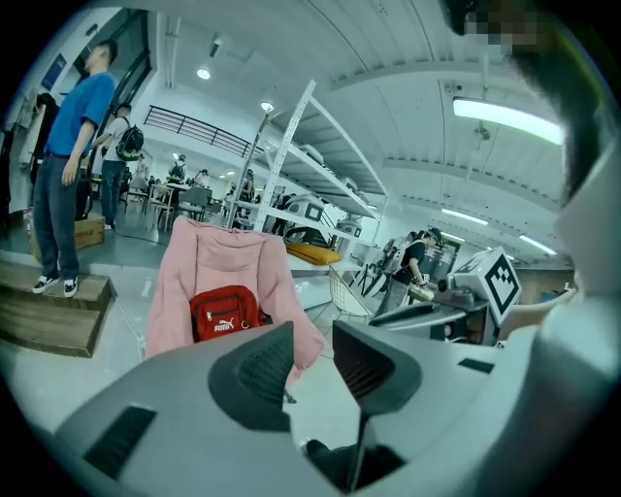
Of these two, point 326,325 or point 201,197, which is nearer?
point 326,325

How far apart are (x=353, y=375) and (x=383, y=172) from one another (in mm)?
4030

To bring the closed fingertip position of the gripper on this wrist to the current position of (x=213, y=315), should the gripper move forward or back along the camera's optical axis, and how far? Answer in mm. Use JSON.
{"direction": "forward", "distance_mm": 395}

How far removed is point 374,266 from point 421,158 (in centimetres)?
237.3

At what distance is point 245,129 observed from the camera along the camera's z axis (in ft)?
14.240

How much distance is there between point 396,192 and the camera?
13.286 ft

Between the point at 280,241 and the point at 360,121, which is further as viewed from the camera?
the point at 360,121

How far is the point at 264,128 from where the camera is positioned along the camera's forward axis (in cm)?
108.8

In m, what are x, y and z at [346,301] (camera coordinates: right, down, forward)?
(0.304, 0.448, 1.165)

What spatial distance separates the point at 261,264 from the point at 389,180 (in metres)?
4.030

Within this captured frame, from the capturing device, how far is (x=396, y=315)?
17.2 cm

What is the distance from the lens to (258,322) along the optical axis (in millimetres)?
529

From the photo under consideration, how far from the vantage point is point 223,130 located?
4.100 meters

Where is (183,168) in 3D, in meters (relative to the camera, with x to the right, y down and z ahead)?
(-3.323, -2.096, 2.821)

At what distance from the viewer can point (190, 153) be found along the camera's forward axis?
3704 millimetres

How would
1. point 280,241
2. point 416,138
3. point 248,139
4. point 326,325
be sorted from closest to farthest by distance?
point 280,241
point 326,325
point 416,138
point 248,139

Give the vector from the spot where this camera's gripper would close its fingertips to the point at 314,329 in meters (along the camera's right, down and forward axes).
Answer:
(0.009, 0.282, 0.444)

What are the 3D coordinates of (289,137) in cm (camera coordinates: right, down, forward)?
(-12.7, -67.2, 75.4)

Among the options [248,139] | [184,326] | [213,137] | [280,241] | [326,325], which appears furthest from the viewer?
[248,139]

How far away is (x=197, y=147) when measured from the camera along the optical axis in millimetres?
3774

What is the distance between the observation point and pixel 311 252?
134.5cm

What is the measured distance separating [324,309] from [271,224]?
2838 mm

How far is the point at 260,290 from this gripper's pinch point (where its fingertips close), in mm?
742

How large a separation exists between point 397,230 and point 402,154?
115.47 inches

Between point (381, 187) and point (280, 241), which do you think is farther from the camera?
point (381, 187)

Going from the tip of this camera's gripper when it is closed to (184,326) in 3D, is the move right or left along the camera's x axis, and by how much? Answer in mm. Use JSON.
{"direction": "left", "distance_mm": 430}

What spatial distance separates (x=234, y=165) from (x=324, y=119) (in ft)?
18.233
